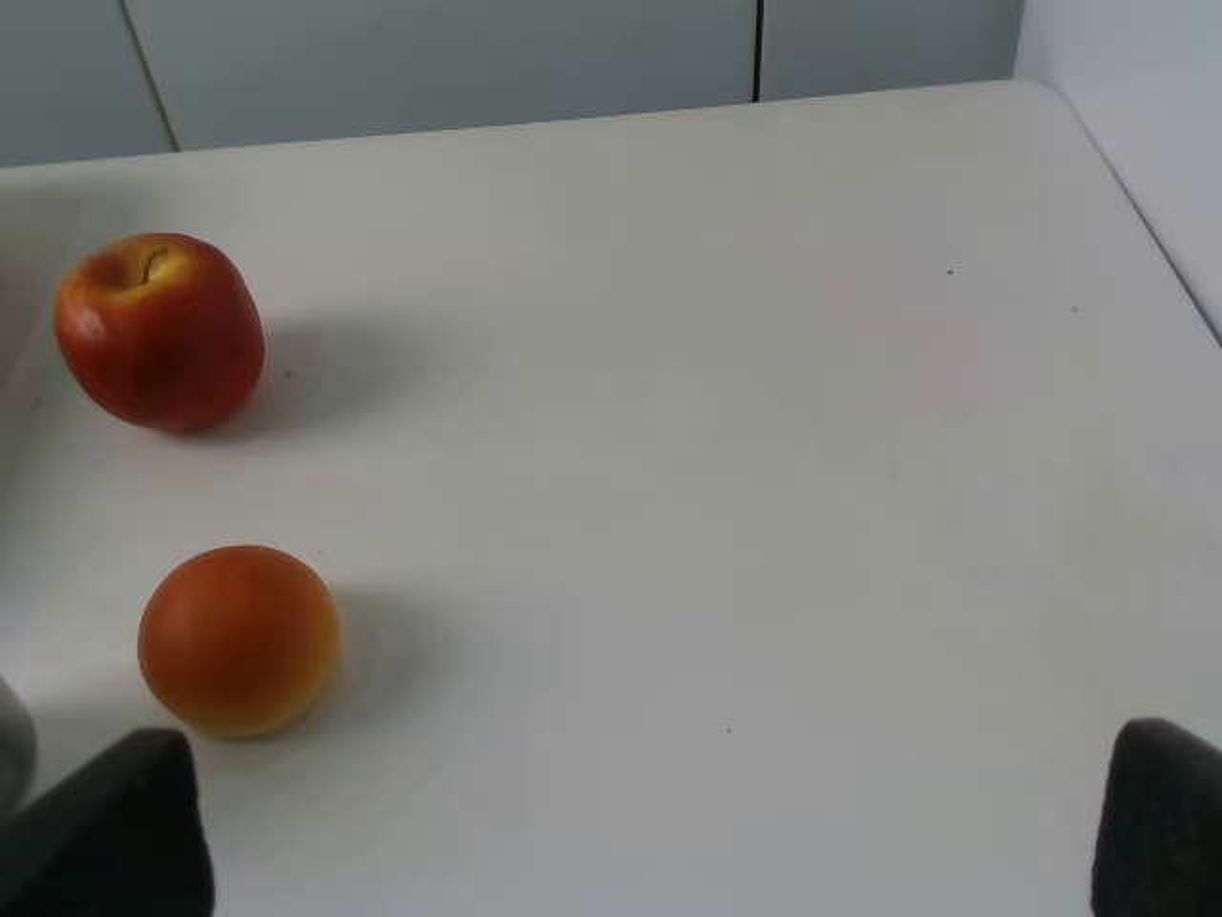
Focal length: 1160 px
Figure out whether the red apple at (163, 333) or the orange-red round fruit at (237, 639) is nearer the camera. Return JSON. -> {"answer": "orange-red round fruit"}
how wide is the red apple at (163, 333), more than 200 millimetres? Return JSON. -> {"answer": false}
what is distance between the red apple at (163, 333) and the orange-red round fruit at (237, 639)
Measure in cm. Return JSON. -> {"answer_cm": 15.3}
